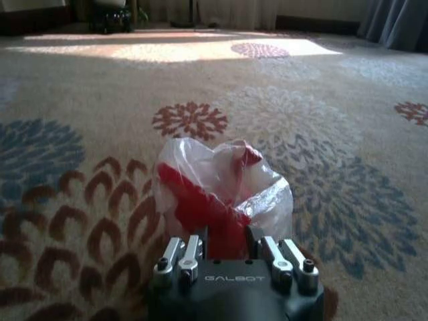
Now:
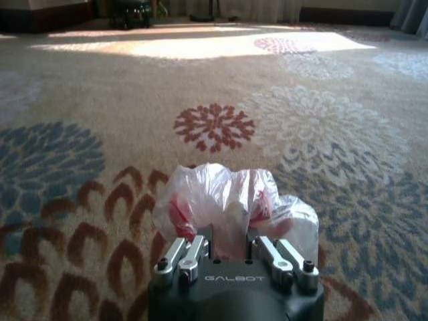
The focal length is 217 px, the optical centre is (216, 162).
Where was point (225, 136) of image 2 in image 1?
[199, 129]
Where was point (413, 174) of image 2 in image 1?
[362, 158]
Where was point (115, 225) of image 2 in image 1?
[95, 206]
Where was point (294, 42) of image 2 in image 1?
[269, 47]
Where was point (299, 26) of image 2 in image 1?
[275, 33]
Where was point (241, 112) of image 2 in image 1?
[216, 109]
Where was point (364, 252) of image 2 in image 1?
[315, 219]
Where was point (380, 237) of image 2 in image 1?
[329, 207]
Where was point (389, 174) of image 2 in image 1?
[342, 158]
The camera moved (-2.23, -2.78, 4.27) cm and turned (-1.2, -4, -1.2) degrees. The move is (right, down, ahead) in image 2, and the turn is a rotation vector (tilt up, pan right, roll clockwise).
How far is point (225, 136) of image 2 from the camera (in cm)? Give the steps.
Same point in image 1: (199, 129)
Lens distortion: small, but non-square pixels can throw off triangulation
Estimated depth ≈ 51.3 cm
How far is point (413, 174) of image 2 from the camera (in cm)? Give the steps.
Same point in image 1: (362, 158)
Lens distortion: small
Corrected for the turn = (362, 158) rotated by (1.2, 4, 1.2) degrees = (385, 157)
Disparity in x = 385 - 413 = -28 px
Pixels from centre = 385 - 216 = 169 px
Depth = (focal length · move right - pixels from centre · move ahead) / disparity = (217 · (-2.23) - 169 · 4.27) / (-28) = (-483.91 - 721.63) / (-28) = -1205.54 / (-28) = 43.1 cm
